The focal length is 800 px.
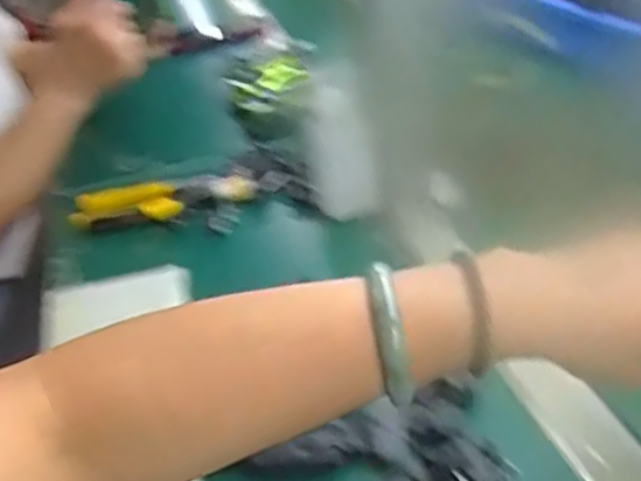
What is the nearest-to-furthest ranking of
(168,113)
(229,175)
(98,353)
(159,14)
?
(98,353), (229,175), (159,14), (168,113)

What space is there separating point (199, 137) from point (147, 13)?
170mm

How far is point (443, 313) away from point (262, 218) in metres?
0.432

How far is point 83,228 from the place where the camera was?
29.64 inches

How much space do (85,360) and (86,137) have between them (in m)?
0.739

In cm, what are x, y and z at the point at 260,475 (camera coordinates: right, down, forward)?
(-3.4, 13.6, 46.5)

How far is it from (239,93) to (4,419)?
715 millimetres

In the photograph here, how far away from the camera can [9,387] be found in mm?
314

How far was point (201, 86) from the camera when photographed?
1.095 m

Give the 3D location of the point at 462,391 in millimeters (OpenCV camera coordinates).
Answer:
(89, 94, 498)

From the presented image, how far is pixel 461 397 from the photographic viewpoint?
19.63 inches

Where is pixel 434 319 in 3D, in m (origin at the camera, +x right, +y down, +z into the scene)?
(0.050, 0.034, 0.350)

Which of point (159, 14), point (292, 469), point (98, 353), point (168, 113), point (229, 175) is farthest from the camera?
point (168, 113)

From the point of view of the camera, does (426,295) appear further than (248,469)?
No

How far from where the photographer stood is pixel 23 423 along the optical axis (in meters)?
0.307

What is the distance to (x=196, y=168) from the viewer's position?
0.864 meters

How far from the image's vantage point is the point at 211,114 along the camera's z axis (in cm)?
107.0

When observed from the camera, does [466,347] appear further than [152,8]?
No

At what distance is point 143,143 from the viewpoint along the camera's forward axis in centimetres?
103.1

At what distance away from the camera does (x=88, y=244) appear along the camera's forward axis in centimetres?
74.9

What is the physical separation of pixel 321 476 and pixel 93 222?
39.0 cm

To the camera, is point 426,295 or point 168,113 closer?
point 426,295

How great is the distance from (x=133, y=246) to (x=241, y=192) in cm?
11.3
